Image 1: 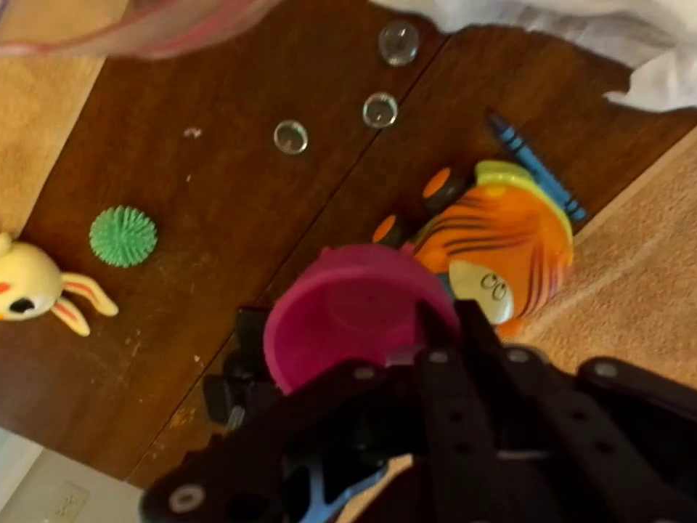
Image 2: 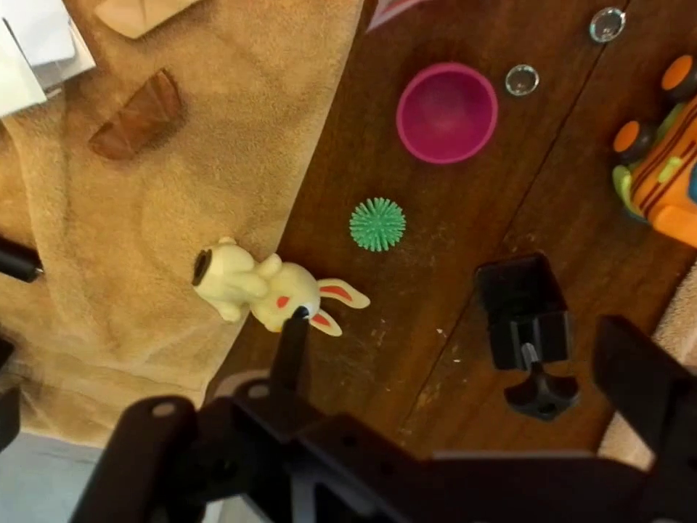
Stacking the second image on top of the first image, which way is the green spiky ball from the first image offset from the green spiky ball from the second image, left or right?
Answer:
left
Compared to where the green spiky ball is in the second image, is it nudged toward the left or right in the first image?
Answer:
left
